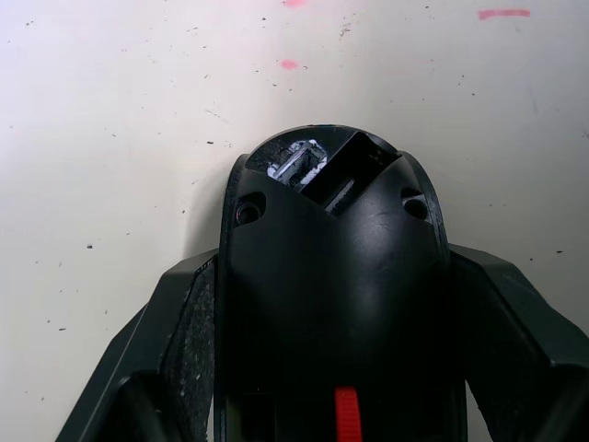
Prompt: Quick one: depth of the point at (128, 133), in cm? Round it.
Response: 13

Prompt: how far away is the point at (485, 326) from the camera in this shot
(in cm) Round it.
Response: 7

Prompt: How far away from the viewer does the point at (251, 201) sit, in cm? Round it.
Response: 9

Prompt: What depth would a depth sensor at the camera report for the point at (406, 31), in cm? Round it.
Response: 14

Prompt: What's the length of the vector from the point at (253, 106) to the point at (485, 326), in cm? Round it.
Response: 10

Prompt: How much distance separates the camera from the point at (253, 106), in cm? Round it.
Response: 13

